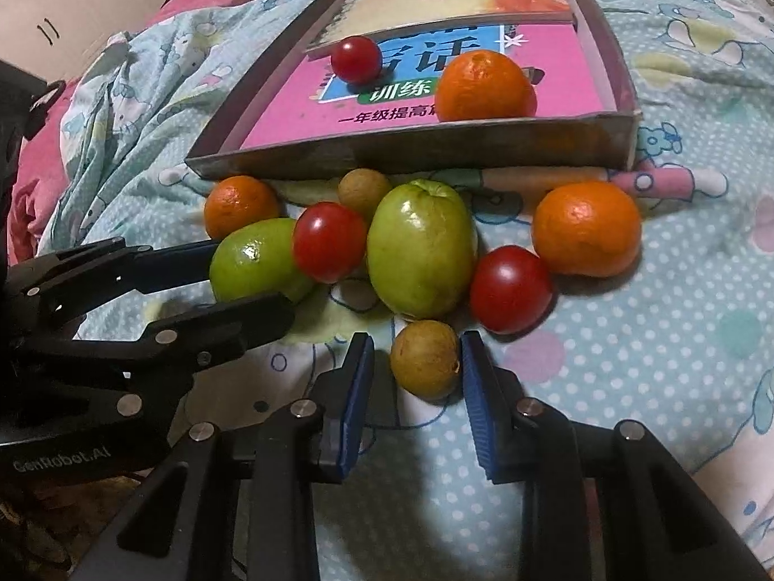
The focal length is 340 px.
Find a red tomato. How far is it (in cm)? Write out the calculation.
Position in the image: (510, 295)
Opposite edges: (479, 320), (540, 259)
Size in the image = √((540 - 479)² + (320 - 259)²) = 86 px
Actual size ≈ 2.9 cm
Depth = focal length · actual size / size in the image = 340 · 2.9 / 86 = 11.5 cm
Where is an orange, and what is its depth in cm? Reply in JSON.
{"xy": [585, 226], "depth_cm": 9.5}
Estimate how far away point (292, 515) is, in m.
0.045
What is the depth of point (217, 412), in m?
0.121
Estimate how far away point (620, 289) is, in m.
0.102
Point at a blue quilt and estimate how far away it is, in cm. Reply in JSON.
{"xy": [669, 332], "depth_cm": 8.9}
